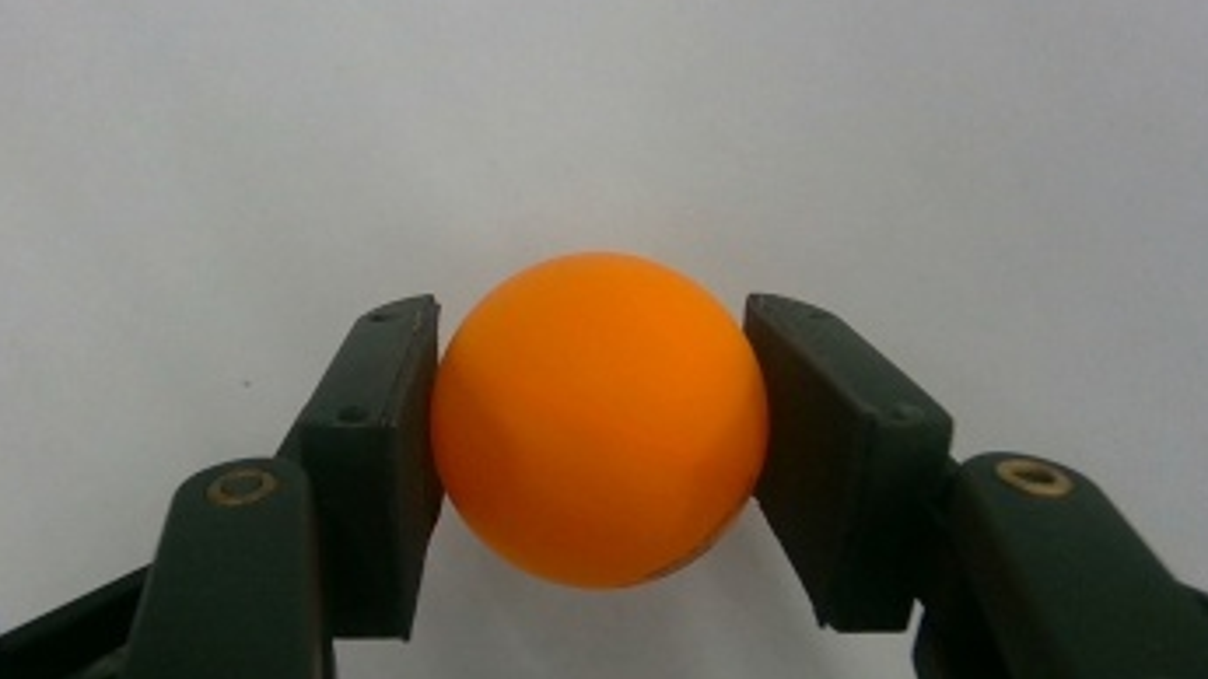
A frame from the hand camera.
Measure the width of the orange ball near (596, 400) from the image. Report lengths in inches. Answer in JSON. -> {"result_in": 1.6}
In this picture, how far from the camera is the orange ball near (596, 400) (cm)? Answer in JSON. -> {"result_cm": 8.7}
